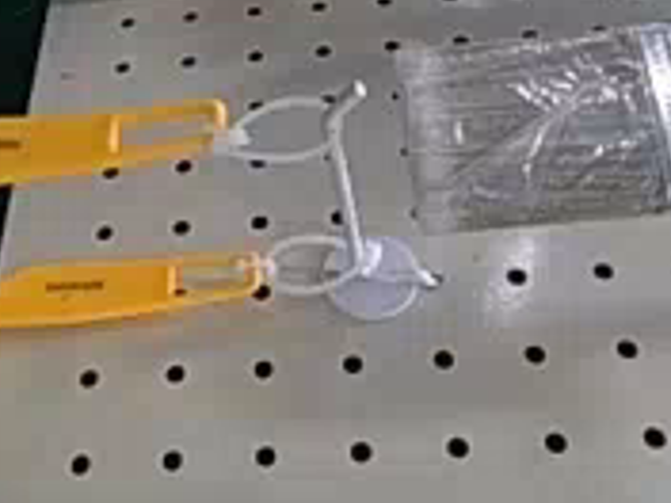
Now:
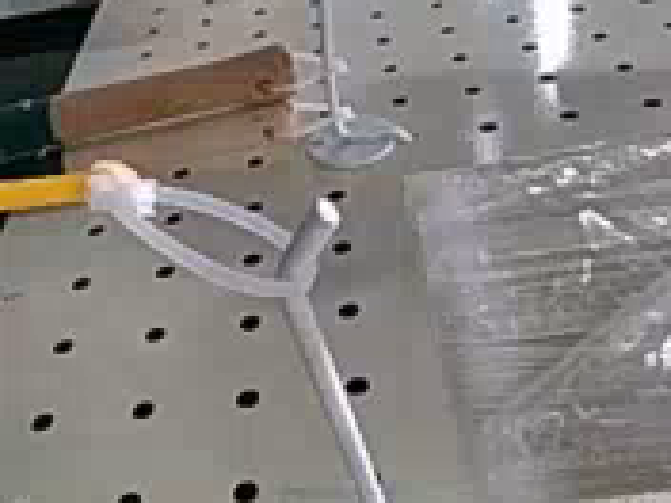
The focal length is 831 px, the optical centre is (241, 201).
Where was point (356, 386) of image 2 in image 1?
hidden
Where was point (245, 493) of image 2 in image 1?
[259, 223]
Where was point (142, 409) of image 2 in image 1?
[183, 165]
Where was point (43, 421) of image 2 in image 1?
[110, 171]
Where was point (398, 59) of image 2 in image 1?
out of view
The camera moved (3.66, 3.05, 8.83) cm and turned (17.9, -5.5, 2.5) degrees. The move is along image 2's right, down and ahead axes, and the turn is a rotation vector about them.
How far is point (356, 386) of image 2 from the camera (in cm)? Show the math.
Match in image 1: hidden, so can't triangulate
Estimated depth ≈ 22.3 cm
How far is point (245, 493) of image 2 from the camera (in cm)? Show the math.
Match in image 1: (259, 223)
Lens distortion: small
With the camera's turn undone = (259, 223) rotated by (-17.9, 5.5, -2.5) degrees = (350, 492)
Disparity in x = 350 − 245 = 105 px
Pixels from centre = 350 − 241 = 109 px
Depth = (focal length × move right − pixels from centre × move ahead) / disparity = (831 × 3.66 − 109 × 8.83) / 105 = (3041.46 − 962.47) / 105 = 2078.99 / 105 = 19.8 cm
